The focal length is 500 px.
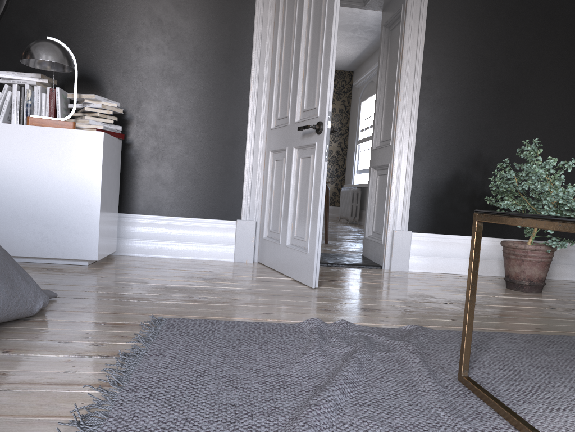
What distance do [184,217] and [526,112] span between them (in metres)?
3.01

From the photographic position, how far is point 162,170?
3917mm

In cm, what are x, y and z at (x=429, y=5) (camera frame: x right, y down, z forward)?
(116, -180, 407)

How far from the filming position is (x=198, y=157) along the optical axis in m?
3.94

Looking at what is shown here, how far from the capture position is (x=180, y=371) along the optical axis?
1527 millimetres

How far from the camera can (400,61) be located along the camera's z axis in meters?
4.12

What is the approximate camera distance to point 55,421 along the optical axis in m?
1.17

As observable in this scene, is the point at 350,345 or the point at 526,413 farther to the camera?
the point at 350,345

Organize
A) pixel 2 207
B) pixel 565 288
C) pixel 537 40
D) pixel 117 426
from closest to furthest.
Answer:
pixel 117 426
pixel 2 207
pixel 565 288
pixel 537 40

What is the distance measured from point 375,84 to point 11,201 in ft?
30.3

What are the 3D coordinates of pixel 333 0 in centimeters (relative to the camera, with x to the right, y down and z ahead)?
(28, -134, 296)

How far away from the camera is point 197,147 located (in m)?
3.94

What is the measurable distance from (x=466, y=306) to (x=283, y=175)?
2.24 m

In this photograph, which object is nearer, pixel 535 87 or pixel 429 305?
pixel 429 305

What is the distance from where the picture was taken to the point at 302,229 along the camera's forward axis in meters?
3.29

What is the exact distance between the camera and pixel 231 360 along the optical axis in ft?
5.45

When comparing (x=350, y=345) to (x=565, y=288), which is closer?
(x=350, y=345)

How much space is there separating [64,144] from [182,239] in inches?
45.2

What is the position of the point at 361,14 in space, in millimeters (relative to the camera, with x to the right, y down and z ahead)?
(1353, -3831, 9052)

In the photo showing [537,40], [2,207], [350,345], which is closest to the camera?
[350,345]

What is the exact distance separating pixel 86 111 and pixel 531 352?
305 centimetres

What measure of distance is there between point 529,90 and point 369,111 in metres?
7.38

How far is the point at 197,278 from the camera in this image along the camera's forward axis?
3.15 metres
